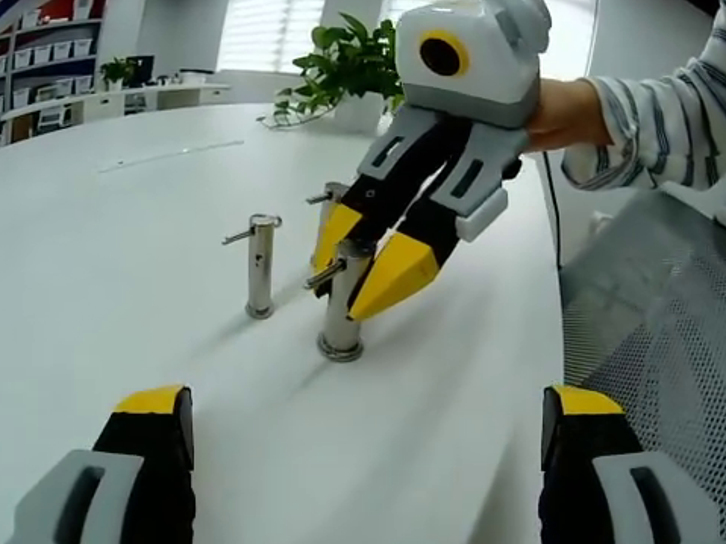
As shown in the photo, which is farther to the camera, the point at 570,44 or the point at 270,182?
the point at 570,44

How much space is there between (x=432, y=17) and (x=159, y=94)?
4272mm

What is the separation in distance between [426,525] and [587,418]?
79 mm

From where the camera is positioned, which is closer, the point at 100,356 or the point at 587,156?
the point at 100,356

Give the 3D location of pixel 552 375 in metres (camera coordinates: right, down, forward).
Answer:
(0.133, 0.075, 0.190)

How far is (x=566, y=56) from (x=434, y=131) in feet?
8.451

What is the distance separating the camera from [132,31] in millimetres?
2854

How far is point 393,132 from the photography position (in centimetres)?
17.9

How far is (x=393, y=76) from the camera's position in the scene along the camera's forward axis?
29.99 inches

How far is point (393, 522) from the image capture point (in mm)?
102

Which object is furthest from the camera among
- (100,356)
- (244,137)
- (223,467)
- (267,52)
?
(267,52)

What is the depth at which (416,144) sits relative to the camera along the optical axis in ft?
0.554

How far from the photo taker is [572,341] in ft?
0.865

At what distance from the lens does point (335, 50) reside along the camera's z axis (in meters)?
0.787

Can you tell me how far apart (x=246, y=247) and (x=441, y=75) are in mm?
195

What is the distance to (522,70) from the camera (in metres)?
0.121

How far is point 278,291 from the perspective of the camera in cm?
21.5

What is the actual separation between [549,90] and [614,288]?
0.214 metres

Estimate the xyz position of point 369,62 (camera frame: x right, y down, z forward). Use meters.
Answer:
(0.017, -0.561, 0.733)

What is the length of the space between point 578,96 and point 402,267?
0.173 metres

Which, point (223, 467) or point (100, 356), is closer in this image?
point (223, 467)

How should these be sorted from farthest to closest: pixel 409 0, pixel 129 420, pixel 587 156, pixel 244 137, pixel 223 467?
1. pixel 409 0
2. pixel 244 137
3. pixel 587 156
4. pixel 223 467
5. pixel 129 420

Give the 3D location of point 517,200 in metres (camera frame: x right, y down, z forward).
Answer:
(0.320, -0.143, 0.598)
